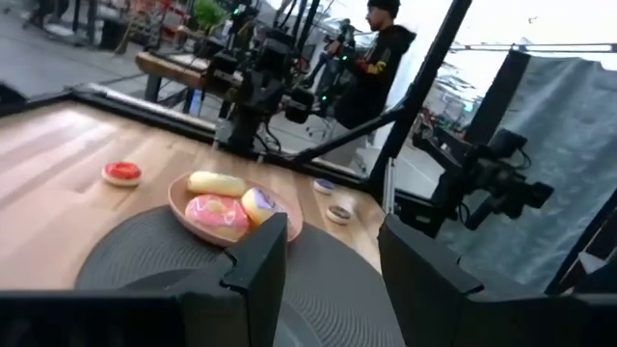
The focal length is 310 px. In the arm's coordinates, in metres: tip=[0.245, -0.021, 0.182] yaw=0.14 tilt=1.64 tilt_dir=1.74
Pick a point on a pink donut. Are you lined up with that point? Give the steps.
Pink donut: at (215, 211)
Spot straight below the gripper: below the picture
Gap right in the picture ≈ -0.088 m
Gap up in the picture ≈ 0.264 m
Picture right, in the arm's axes = (cos(yaw), sin(yaw)) = (cos(0.14), sin(0.14)) = (0.990, 0.140)
Picture up, in the arm's axes = (-sin(yaw), cos(yaw)) = (-0.140, 0.990)
Move = gap right × picture right + gap up × picture up = -0.088 × (0.990, 0.140) + 0.264 × (-0.140, 0.990) = (-0.124, 0.249) m
Goal = tip + move = (0.245, -0.021) + (-0.124, 0.249) = (0.121, 0.228) m
Distance to move = √((-0.124)² + 0.249²) = 0.278 m
Lined up (within 0.02 m)? 0.278 ≥ 0.02, so no
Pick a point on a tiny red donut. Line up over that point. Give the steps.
Tiny red donut: at (122, 170)
Spot straight below the gripper: below the picture
Gap right in the picture ≈ -0.239 m
Gap up in the picture ≈ 0.325 m
Picture right, in the arm's axes = (cos(yaw), sin(yaw)) = (cos(0.14), sin(0.14)) = (0.990, 0.140)
Picture up, in the arm's axes = (-sin(yaw), cos(yaw)) = (-0.140, 0.990)
Move = gap right × picture right + gap up × picture up = -0.239 × (0.990, 0.140) + 0.325 × (-0.140, 0.990) = (-0.282, 0.288) m
Goal = tip + move = (0.245, -0.021) + (-0.282, 0.288) = (-0.037, 0.267) m
Distance to move = √((-0.282)² + 0.288²) = 0.403 m
Already lined up (within 0.02 m)? 0.403 ≥ 0.02, so no
